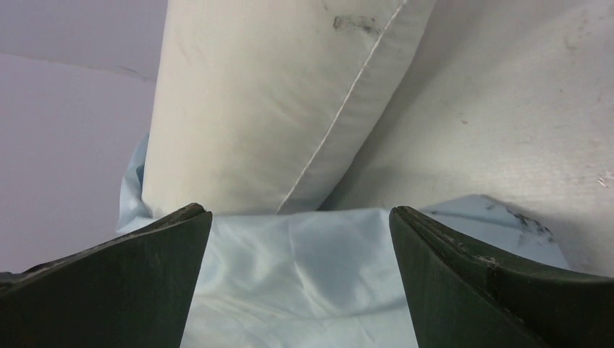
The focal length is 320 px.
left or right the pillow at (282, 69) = left
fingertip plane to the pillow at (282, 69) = 10.6 cm
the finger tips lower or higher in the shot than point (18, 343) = higher
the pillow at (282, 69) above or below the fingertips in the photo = above
